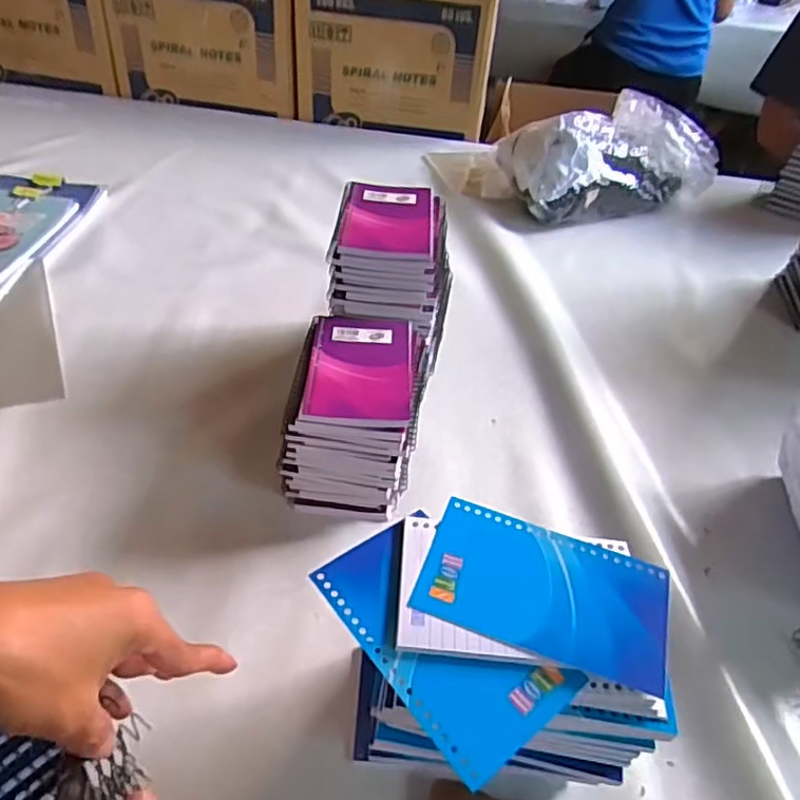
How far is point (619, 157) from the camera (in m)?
0.957
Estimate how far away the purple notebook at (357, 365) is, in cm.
52.4
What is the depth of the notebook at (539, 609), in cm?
35.3
